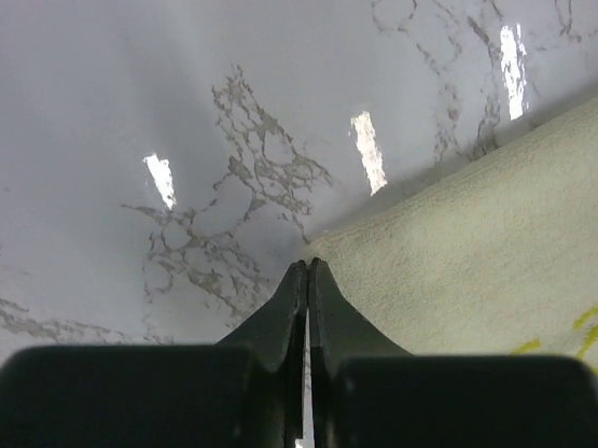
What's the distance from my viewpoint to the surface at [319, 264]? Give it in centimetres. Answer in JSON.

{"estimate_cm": 14.0}

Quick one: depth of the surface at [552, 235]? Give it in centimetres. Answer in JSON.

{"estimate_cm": 16.2}

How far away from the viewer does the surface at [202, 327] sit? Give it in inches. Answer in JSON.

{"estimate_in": 6.2}

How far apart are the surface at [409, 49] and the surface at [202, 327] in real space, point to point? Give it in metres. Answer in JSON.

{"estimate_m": 0.121}

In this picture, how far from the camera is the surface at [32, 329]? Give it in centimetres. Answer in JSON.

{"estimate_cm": 14.6}

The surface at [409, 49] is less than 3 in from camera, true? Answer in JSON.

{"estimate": false}

